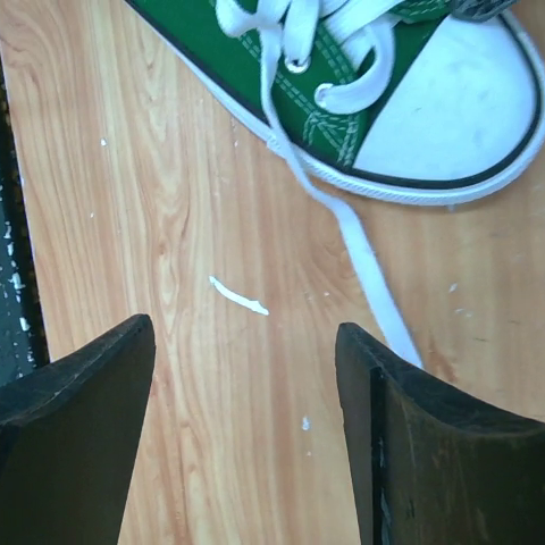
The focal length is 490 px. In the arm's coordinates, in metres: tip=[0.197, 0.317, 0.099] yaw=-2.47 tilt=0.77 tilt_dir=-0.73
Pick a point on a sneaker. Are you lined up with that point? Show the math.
Sneaker: at (388, 91)
Spot straight below the gripper: (281, 285)
Error right in the picture: about 0.046 m
Error up in the picture: about 0.082 m
Picture right, in the arm's axes = (cos(yaw), sin(yaw)) = (cos(-2.47), sin(-2.47)) = (-0.783, -0.622)
Picture up, in the arm's axes = (-sin(yaw), cos(yaw)) = (0.622, -0.783)
Move = error right * picture right + error up * picture up = 0.046 * (-0.783, -0.622) + 0.082 * (0.622, -0.783) = (0.015, -0.093) m
Target = tip + move = (0.197, 0.317) + (0.015, -0.093) = (0.212, 0.224) m
Distance to move = sqrt(0.015^2 + (-0.093)^2) = 0.094 m
Lined up (within 0.02 m)? 0.094 >= 0.02, so no
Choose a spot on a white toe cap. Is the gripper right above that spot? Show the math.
White toe cap: at (452, 125)
Spot straight below the gripper: (281, 285)
Error right in the picture: about 0.073 m
Error up in the picture: about 0.069 m
Picture right, in the arm's axes = (cos(yaw), sin(yaw)) = (cos(-2.47), sin(-2.47)) = (-0.783, -0.622)
Picture up, in the arm's axes = (-sin(yaw), cos(yaw)) = (0.622, -0.783)
Move = error right * picture right + error up * picture up = 0.073 * (-0.783, -0.622) + 0.069 * (0.622, -0.783) = (-0.014, -0.099) m
Target = tip + move = (0.197, 0.317) + (-0.014, -0.099) = (0.183, 0.218) m
Distance to move = sqrt((-0.014)^2 + (-0.099)^2) = 0.100 m
Lined up (within 0.02 m)? 0.100 >= 0.02, so no
